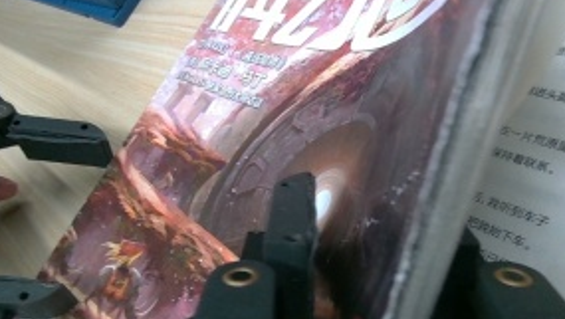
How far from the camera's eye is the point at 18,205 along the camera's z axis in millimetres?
245

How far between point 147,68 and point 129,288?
12.2cm

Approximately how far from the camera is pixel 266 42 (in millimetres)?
176

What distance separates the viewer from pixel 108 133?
22.7 centimetres

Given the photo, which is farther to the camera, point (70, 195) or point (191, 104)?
point (70, 195)

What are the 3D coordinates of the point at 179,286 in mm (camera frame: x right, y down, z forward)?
(-34, 43, 146)

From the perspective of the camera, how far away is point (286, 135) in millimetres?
148

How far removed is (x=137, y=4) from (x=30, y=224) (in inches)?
5.53

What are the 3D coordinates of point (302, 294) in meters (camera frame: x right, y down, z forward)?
(0.004, 0.023, 0.073)

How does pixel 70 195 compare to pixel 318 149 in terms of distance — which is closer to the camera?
pixel 318 149

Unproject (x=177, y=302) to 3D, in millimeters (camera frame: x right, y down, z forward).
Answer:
(-34, 47, 141)

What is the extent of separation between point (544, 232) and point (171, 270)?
0.117 metres

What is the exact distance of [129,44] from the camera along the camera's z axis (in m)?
0.255

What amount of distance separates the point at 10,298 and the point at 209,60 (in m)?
0.117

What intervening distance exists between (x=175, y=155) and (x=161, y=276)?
0.050 m

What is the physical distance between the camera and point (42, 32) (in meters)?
0.333

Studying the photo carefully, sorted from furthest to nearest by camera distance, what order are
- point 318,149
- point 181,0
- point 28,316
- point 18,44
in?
point 18,44
point 181,0
point 28,316
point 318,149

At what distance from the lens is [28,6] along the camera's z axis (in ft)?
1.219

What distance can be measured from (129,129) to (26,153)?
0.148 ft

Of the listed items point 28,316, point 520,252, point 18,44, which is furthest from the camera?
point 18,44

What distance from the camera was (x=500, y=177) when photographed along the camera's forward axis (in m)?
0.114

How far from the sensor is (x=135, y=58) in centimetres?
24.5

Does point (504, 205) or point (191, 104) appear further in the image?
point (191, 104)
